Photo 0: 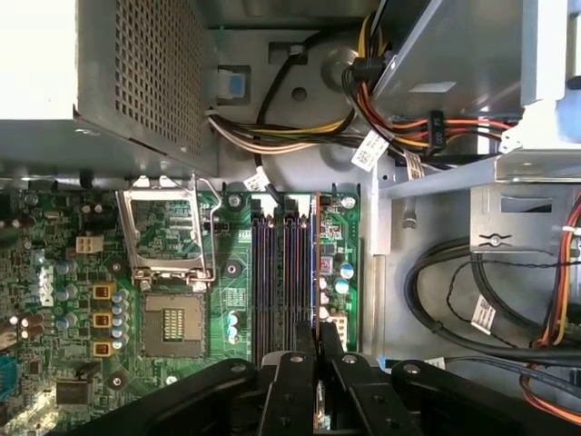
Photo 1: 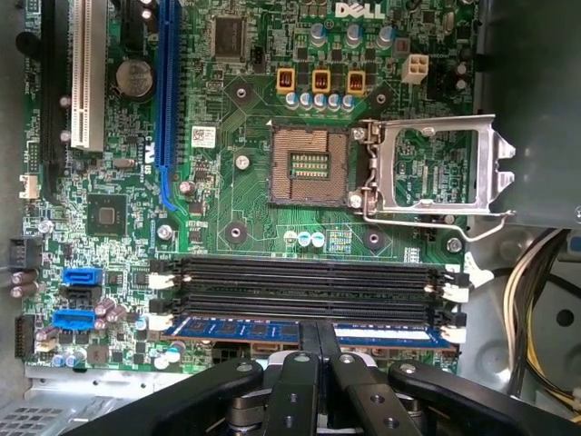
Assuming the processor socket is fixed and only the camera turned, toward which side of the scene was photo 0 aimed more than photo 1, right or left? right
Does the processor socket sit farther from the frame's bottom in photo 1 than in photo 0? yes
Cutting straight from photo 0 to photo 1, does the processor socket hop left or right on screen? right
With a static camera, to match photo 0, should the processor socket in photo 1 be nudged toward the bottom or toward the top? toward the bottom
